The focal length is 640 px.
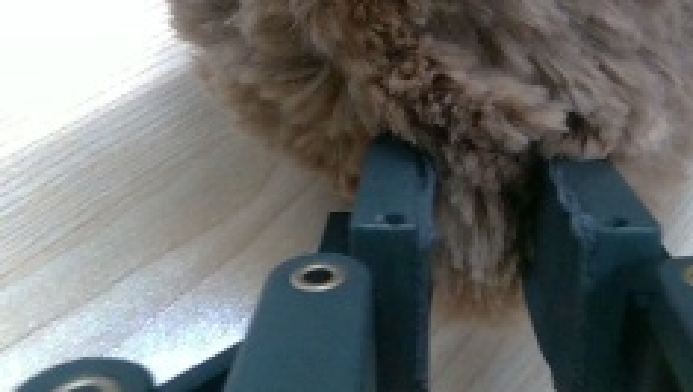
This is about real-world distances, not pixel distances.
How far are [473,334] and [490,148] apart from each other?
2.35 inches

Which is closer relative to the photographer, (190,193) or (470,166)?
(470,166)

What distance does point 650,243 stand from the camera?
0.242 feet

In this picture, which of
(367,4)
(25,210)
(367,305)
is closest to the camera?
(367,305)

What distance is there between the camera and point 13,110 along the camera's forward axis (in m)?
0.169

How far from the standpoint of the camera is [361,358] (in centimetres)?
6.2

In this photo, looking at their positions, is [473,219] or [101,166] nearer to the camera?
[473,219]

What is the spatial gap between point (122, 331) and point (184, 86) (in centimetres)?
6.7

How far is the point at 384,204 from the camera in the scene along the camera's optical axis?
0.270ft

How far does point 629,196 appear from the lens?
0.267 feet

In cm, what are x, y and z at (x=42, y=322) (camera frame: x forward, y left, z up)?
(13.9, 6.1, -2.6)

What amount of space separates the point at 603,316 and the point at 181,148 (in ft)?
0.383

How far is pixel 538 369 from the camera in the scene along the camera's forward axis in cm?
13.5

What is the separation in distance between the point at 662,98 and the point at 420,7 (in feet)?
0.134

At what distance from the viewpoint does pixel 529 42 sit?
0.294ft

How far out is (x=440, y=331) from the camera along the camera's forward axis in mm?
140

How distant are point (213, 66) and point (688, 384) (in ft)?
0.275

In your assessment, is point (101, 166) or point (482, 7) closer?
point (482, 7)

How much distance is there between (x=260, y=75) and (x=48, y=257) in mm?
74

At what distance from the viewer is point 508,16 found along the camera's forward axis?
8.8 centimetres

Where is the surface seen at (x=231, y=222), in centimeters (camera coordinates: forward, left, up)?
(15.3, 2.6, -0.6)

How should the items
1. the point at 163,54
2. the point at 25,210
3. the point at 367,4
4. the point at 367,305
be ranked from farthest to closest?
the point at 163,54, the point at 25,210, the point at 367,4, the point at 367,305

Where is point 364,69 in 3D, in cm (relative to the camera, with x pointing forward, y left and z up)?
(9.3, -0.3, 1.8)
